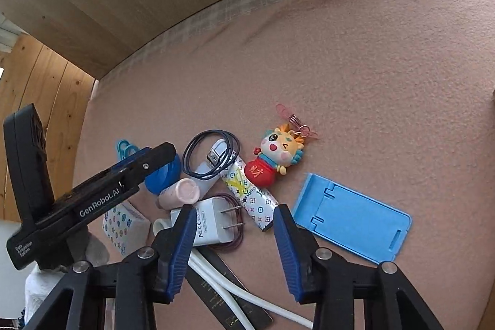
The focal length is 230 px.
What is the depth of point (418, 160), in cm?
10.8
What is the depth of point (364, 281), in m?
0.06
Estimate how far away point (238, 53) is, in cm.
21.1
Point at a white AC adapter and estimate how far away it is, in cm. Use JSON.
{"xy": [215, 214], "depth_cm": 16.2}
